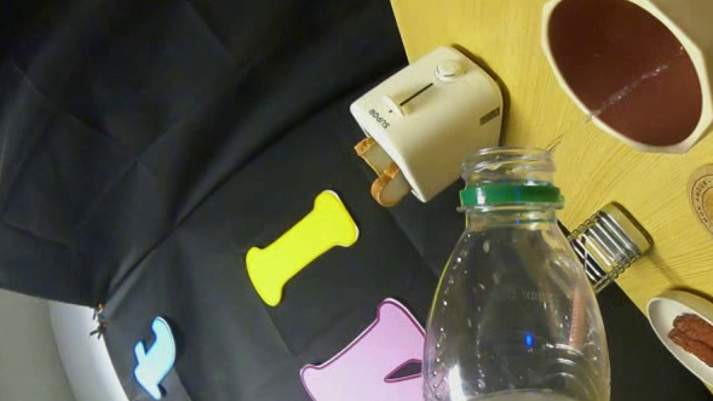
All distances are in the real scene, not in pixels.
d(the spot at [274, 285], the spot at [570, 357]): 85.1 cm
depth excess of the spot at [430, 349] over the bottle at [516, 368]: 2.0 cm
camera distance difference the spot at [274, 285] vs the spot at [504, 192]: 77.9 cm
